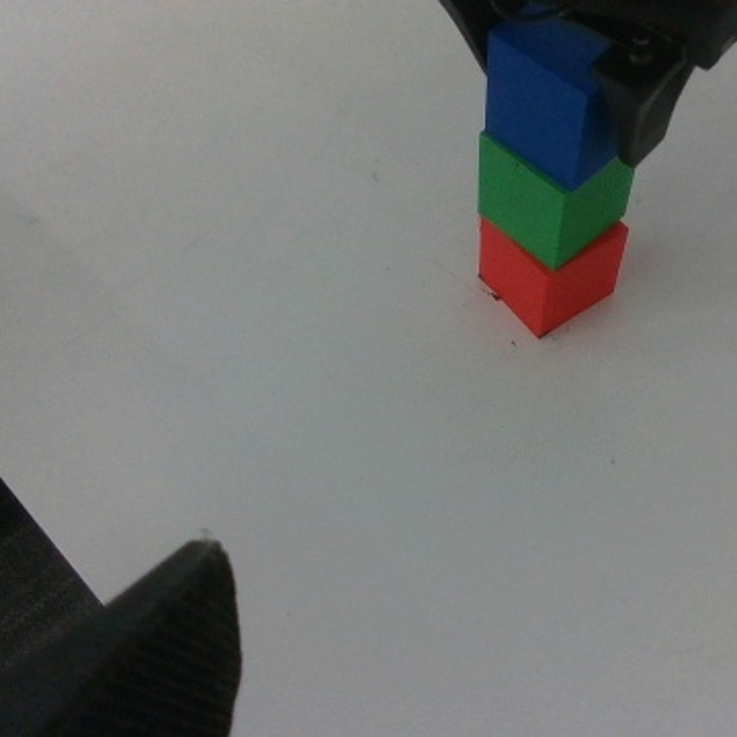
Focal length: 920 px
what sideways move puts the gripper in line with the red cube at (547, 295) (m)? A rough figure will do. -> 0.03 meters to the right to line up with the red cube at (547, 295).
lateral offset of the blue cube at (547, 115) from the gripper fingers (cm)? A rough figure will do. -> Approximately 2 centimeters to the right.
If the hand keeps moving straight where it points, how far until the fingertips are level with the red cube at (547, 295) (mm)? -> Something like 319 millimeters.
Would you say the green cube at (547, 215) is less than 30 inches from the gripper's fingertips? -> yes
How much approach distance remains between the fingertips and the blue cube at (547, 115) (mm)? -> 262 millimeters in the pointing direction.
